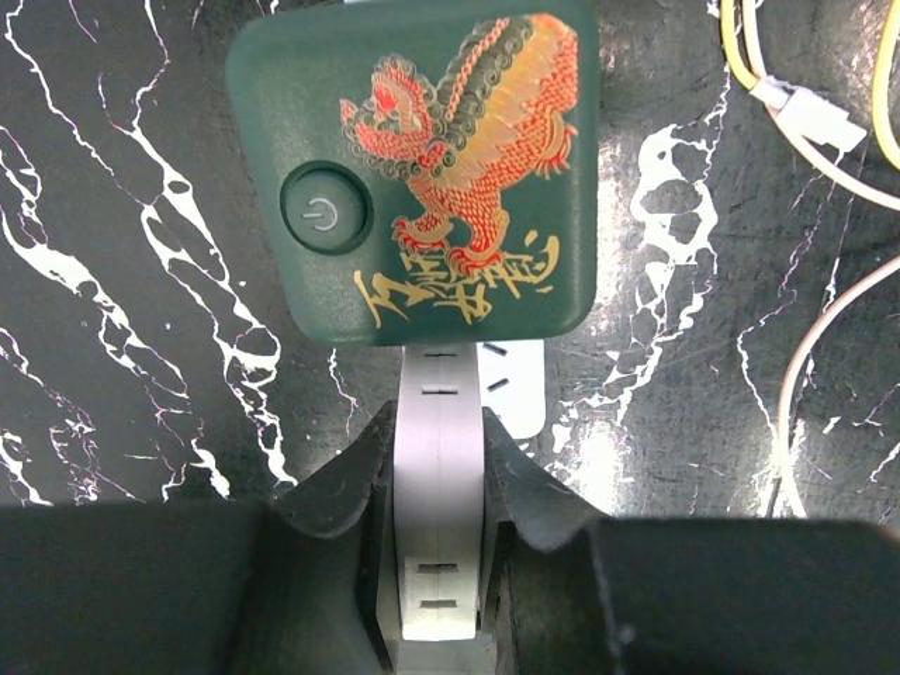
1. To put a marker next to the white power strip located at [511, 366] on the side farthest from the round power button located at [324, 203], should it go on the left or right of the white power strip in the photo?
Right
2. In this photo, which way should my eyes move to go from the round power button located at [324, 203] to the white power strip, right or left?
Right
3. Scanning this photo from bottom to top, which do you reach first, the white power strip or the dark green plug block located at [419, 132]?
The white power strip
